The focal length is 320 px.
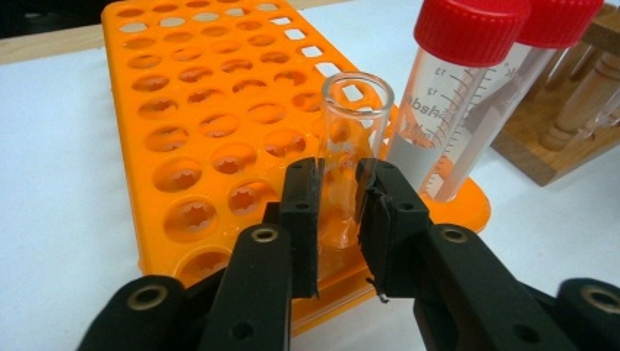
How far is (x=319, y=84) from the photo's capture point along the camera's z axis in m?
0.17

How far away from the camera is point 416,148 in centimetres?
8.7

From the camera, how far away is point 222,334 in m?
0.05

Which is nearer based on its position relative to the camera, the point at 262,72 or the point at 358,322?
the point at 358,322

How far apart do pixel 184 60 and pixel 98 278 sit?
0.12 m

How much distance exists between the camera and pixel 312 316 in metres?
0.09

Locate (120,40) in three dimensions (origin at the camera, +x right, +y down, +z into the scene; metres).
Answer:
(-0.113, -0.081, 0.187)

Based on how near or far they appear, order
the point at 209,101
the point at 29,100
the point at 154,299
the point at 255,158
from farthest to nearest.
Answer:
the point at 29,100 → the point at 209,101 → the point at 255,158 → the point at 154,299

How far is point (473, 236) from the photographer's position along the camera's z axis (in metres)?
0.07

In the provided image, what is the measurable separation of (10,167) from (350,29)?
28.7 cm

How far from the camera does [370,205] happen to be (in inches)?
3.24

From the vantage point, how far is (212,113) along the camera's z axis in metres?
0.15

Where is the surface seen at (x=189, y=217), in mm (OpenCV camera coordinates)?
(-43, 15, 113)

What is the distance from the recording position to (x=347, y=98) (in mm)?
67

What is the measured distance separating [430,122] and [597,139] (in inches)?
7.63

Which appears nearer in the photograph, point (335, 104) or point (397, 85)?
point (335, 104)

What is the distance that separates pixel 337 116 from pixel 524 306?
4.6cm

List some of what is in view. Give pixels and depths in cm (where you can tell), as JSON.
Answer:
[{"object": "open glass tube", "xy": [350, 149]}, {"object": "orange rack", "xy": [182, 138], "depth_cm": 13.8}]
